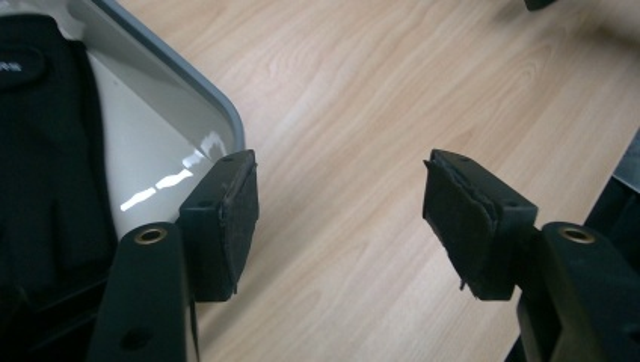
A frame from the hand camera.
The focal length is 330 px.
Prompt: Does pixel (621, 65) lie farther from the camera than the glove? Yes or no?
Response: Yes.

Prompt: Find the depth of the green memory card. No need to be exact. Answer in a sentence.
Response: The camera can't see the green memory card from here.

